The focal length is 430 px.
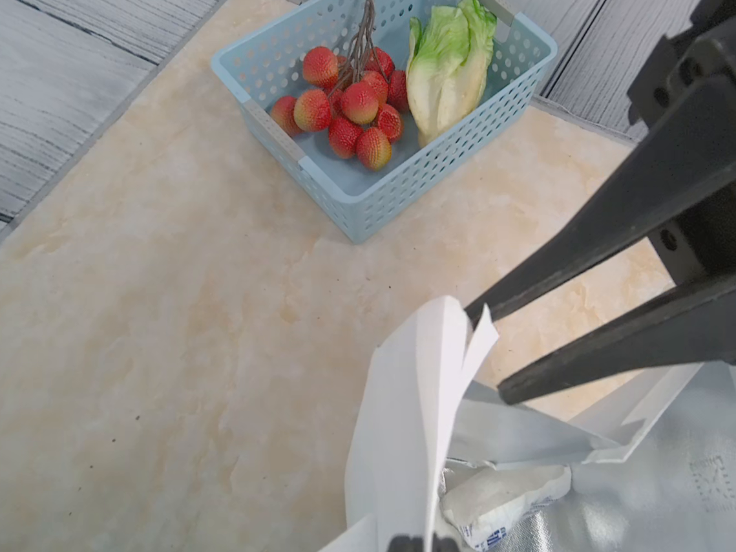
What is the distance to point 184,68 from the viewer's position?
53.8 centimetres

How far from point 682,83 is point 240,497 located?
1.212 feet

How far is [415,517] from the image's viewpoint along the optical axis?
93mm

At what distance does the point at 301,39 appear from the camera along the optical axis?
481mm

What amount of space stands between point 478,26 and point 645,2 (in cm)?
17.9

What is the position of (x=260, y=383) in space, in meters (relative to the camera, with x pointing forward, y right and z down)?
(0.384, -0.091, 0.090)

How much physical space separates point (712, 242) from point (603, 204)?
4.9cm

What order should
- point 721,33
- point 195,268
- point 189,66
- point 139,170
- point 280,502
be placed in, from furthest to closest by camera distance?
point 189,66 → point 139,170 → point 195,268 → point 280,502 → point 721,33

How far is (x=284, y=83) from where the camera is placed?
49.5 cm

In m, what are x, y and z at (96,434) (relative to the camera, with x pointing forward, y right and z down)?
(0.369, -0.218, 0.122)

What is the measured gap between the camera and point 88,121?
495mm

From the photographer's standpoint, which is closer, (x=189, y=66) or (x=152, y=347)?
(x=152, y=347)

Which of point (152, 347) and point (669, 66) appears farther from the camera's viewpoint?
point (152, 347)

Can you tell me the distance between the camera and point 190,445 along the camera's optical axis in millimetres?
364

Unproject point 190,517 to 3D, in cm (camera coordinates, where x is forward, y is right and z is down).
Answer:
(34.3, -13.6, 17.7)

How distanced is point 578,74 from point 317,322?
435 mm

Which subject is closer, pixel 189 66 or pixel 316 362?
pixel 316 362

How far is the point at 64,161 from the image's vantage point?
0.481 metres

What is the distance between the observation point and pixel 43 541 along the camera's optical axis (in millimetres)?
337

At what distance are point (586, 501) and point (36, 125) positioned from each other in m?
0.580

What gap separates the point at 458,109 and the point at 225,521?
405mm

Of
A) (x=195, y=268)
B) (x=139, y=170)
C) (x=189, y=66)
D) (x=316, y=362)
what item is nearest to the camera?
(x=316, y=362)

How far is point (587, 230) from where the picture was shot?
0.327 feet
